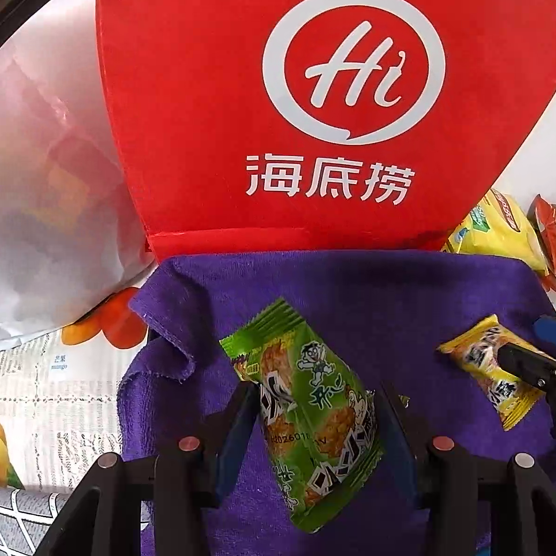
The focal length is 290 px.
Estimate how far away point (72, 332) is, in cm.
15.7
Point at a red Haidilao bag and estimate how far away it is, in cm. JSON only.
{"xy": [272, 120], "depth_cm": 10.7}
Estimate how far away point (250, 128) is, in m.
0.11
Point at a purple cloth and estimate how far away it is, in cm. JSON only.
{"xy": [383, 310], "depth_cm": 20.4}
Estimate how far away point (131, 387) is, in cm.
11.9
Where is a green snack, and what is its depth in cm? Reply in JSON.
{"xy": [318, 419], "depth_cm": 9.2}
